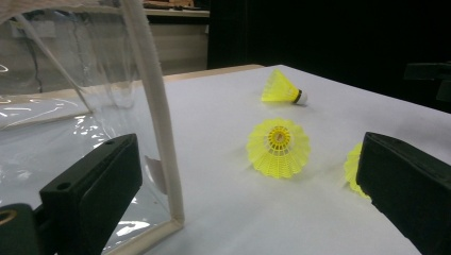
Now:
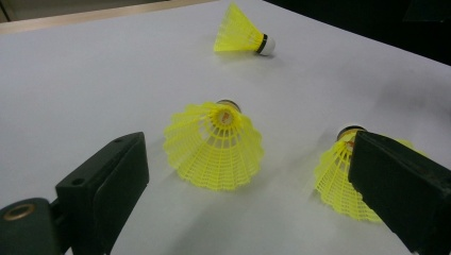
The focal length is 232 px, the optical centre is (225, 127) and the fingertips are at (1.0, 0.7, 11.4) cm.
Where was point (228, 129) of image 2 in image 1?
[281, 145]
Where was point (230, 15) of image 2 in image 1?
[273, 77]
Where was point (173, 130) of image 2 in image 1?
[252, 137]
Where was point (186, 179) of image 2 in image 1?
[258, 170]
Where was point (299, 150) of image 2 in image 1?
[332, 161]
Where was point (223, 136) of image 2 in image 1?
[279, 149]
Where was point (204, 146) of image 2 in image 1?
[267, 153]
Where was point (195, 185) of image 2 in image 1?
[264, 174]
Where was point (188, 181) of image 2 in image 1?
[259, 171]
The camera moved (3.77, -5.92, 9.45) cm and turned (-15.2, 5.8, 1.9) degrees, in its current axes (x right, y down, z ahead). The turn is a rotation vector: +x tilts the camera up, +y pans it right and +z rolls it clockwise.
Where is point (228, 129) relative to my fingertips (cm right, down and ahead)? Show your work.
In image 1: (281, 145)
Lens distortion: small
Without the rotation = (281, 145) rotated by (15.2, -5.8, -1.9) degrees = (257, 82)
Parallax in y = 82 - 129 = -47 px
Pixels from centre = 82 - 127 = -45 px
Depth = (focal length * move down - pixels from centre * move ahead) / parallax = (232 * (-5.92) - (-45) * 9.45) / (-47) = (-1373.44 - (-425.25)) / (-47) = -948.19 / (-47) = 20.2 cm
Right of the camera = (x - centre x) * depth / focal length = (228 - 225) * 20.2 / 232 = 0.3 cm
Down from the camera = (y - centre y) * depth / focal length = (129 - 127) * 20.2 / 232 = 0.2 cm
Offset = (right, down, depth) - fingertips = (0.3, 0.2, 20.2) - (1.0, 0.7, 11.4) = (-0.7, -0.5, 8.8) cm
Would the fingertips close on that exact spot? no
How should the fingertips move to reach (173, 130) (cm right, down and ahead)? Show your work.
In image 1: (252, 137)
Lens distortion: small
Without the rotation = (252, 137) rotated by (15.2, -5.8, -1.9) degrees = (228, 74)
Parallax in y = 74 - 130 = -56 px
Pixels from centre = 74 - 127 = -53 px
Depth = (focal length * move down - pixels from centre * move ahead) / parallax = (232 * (-5.92) - (-53) * 9.45) / (-56) = (-1373.44 - (-500.85)) / (-56) = -872.59 / (-56) = 15.6 cm
Right of the camera = (x - centre x) * depth / focal length = (173 - 225) * 15.6 / 232 = -3.5 cm
Down from the camera = (y - centre y) * depth / focal length = (130 - 127) * 15.6 / 232 = 0.2 cm
Offset = (right, down, depth) - fingertips = (-3.5, 0.2, 15.6) - (1.0, 0.7, 11.4) = (-4.5, -0.5, 4.2) cm
Would the fingertips close on that exact spot? no
